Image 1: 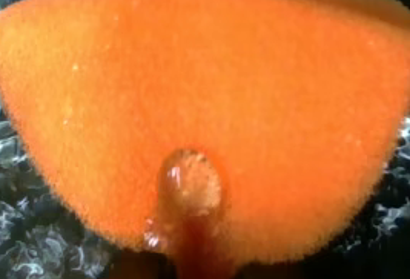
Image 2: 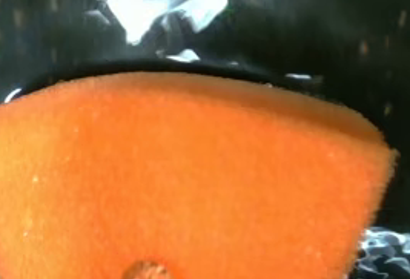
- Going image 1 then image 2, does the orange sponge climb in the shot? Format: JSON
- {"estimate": "no"}
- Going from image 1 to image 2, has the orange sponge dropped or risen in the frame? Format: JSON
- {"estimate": "dropped"}
